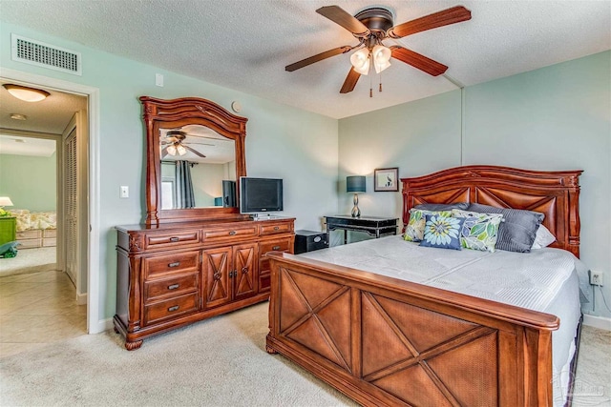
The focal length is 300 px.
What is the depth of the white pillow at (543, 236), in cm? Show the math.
Edge pixels: (540, 224), (540, 248)
Real size ≈ 22.8 cm
Apparent size = 248 - 224 = 24 px
Depth = focal length × real size / apparent size = 300 × 22.8 / 24 = 285.0 cm
